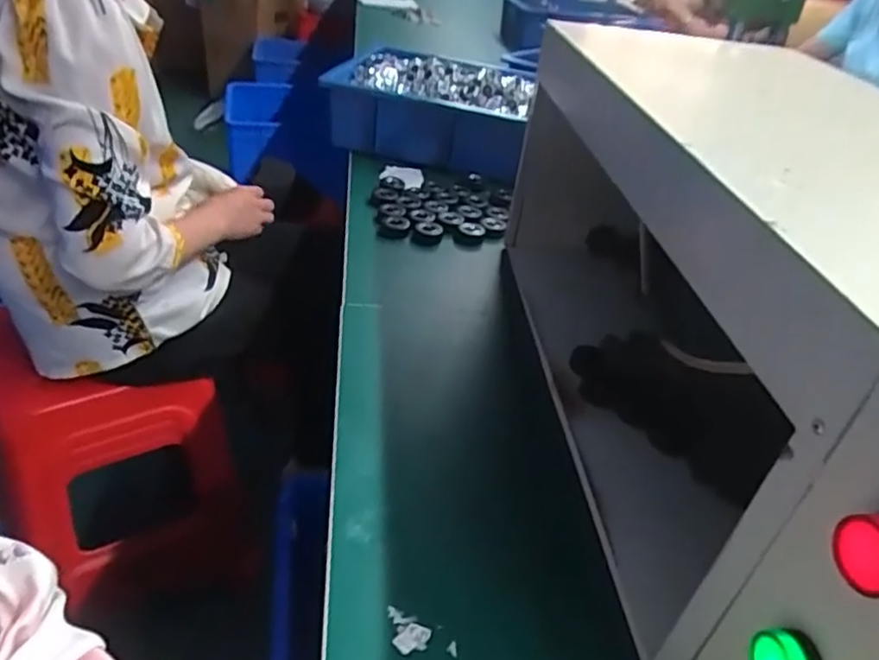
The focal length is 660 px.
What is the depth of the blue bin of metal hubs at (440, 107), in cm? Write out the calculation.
Edges: (320, 82), (527, 123)
True span ~ 34.5 cm
Span in pixels = sqrt((527 - 320)**2 + (123 - 82)**2) = 211 px
Depth = focal length * true span / span in pixels = 660 * 34.5 / 211 = 107.9 cm
